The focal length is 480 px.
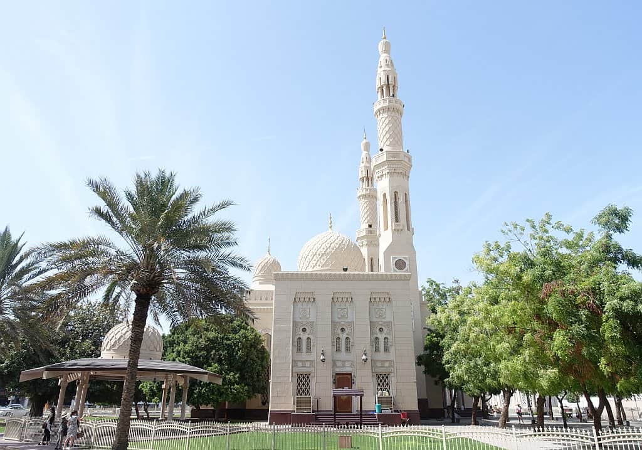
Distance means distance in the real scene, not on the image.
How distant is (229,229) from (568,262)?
9997mm

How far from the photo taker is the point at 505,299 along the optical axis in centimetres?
1488

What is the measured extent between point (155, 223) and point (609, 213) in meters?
12.9

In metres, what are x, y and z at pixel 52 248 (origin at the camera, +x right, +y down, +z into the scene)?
(-7.62, 0.66, 13.52)

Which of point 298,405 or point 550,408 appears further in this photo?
point 550,408

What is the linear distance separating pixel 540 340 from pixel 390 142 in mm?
23196

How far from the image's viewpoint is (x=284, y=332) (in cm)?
2627

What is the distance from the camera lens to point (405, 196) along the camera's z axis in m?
33.2

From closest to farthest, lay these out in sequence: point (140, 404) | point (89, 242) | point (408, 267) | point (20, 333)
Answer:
point (89, 242)
point (20, 333)
point (408, 267)
point (140, 404)

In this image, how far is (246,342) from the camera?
2791 centimetres

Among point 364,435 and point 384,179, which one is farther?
point 384,179

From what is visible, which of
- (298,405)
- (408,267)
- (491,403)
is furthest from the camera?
(491,403)

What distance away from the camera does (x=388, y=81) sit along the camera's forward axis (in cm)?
3581

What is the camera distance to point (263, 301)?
34.5 m

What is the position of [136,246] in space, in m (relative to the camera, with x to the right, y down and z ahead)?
(-5.58, 0.64, 14.40)

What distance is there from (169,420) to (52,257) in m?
8.20

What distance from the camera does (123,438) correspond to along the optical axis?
1313cm

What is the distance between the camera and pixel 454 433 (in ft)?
41.2

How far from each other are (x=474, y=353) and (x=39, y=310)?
17032mm

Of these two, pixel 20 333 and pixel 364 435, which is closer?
pixel 364 435

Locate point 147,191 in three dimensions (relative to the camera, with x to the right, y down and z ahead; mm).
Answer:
(-5389, -1029, 14758)

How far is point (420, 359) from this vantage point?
28562 millimetres

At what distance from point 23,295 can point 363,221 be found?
28.4 meters
